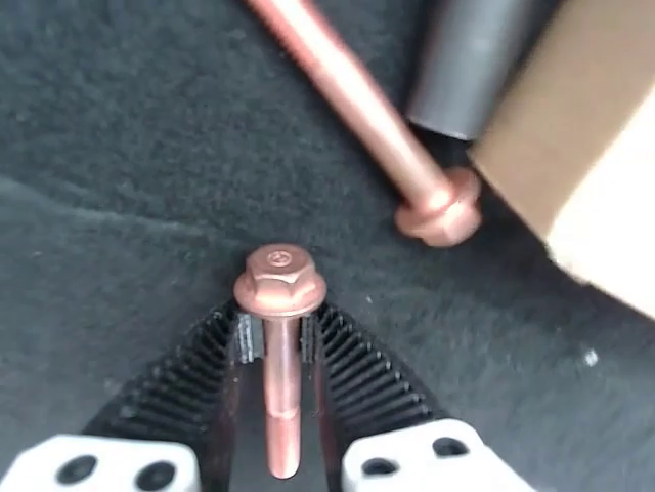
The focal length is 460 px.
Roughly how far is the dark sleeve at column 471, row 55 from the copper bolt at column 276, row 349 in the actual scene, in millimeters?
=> Around 77 mm, point to point.
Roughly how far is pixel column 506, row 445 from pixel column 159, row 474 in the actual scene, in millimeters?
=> Around 121 mm, point to point.
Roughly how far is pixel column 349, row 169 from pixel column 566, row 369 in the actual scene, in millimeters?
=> Around 89 mm, point to point.
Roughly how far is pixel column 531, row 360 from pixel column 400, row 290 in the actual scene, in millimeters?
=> Around 46 mm, point to point.
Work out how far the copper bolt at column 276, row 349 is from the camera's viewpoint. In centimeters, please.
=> 11.4 cm.
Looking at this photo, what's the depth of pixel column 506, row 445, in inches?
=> Roughly 6.0 in from the viewpoint.
